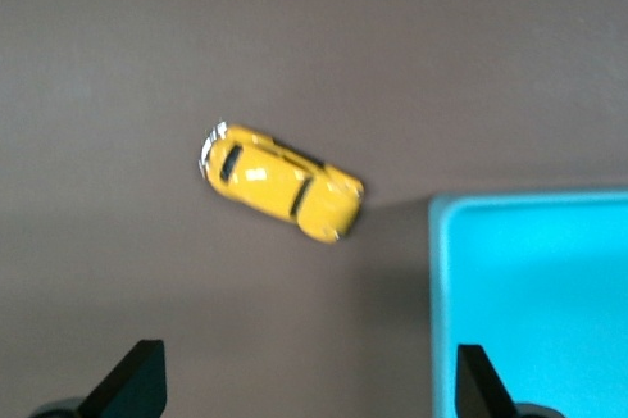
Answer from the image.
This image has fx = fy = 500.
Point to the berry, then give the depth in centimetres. No berry in this image
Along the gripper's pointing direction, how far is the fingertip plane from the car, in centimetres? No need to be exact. 16
